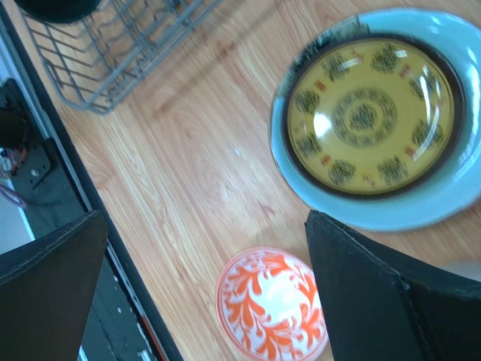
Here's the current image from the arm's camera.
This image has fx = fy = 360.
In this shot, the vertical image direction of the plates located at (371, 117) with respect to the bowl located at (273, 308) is up.
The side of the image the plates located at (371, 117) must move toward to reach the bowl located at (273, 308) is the left.
